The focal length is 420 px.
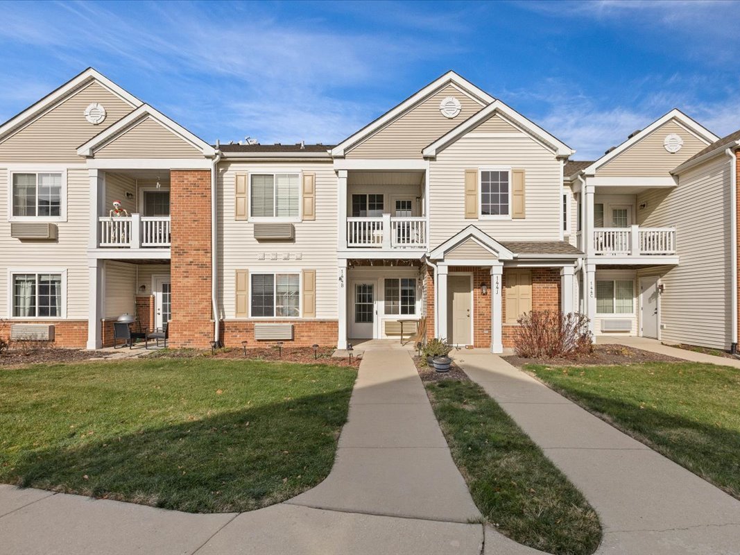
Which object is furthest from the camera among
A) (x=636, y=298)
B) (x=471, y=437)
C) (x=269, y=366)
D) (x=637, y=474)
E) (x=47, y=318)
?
(x=636, y=298)

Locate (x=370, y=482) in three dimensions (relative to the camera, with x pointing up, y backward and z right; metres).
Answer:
(-2.05, -4.16, 0.01)

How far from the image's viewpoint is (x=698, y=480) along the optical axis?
419cm

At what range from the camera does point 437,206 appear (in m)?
13.4

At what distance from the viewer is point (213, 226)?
1360 centimetres

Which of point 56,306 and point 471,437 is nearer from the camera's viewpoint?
point 471,437

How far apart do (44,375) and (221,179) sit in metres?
7.63

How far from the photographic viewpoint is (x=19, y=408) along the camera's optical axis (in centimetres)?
661

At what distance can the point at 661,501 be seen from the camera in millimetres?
3793

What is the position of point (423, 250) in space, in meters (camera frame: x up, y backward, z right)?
(0.86, -13.34, 1.72)

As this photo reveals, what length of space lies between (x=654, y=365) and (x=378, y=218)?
877cm

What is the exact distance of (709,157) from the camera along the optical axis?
13.1 meters

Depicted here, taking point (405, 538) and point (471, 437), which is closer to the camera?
point (405, 538)

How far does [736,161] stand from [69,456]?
17.3 metres

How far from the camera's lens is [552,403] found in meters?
7.12

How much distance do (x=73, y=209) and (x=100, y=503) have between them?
543 inches

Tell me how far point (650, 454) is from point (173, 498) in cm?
519

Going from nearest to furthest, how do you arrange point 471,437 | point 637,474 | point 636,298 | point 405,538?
point 405,538
point 637,474
point 471,437
point 636,298

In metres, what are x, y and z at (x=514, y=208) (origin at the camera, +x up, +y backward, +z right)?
(2.23, -13.39, 4.69)

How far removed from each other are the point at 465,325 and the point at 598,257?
17.8ft

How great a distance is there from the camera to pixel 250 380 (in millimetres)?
8706

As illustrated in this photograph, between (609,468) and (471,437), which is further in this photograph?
(471,437)

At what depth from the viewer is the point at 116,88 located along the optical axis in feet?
46.8
